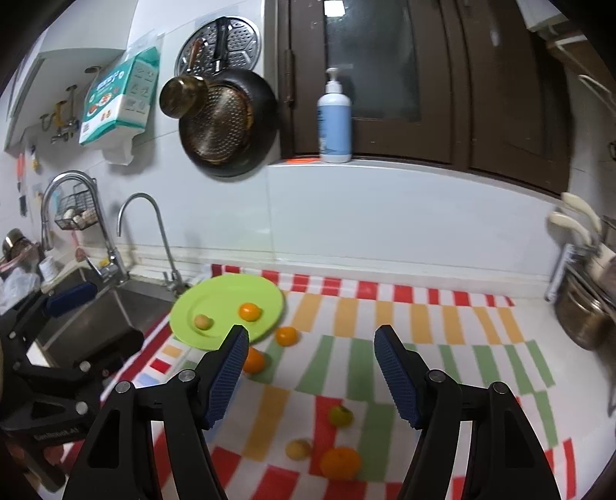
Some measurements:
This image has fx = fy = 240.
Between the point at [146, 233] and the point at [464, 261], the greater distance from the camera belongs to the point at [146, 233].
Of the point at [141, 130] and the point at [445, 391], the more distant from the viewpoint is the point at [141, 130].
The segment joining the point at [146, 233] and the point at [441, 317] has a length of 0.766 m.
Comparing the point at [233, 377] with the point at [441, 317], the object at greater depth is the point at [441, 317].
